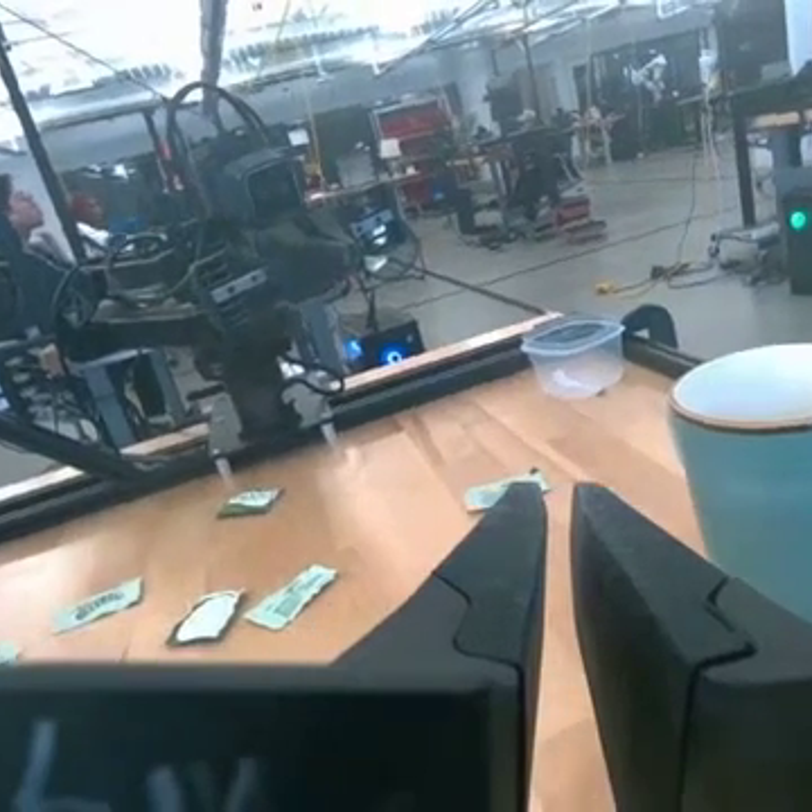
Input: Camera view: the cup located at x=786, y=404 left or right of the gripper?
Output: right
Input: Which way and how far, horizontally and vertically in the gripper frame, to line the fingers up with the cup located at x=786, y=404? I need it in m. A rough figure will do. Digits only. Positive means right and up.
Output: 0.12, -0.05
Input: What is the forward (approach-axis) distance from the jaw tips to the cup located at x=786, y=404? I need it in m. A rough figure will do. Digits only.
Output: 0.19
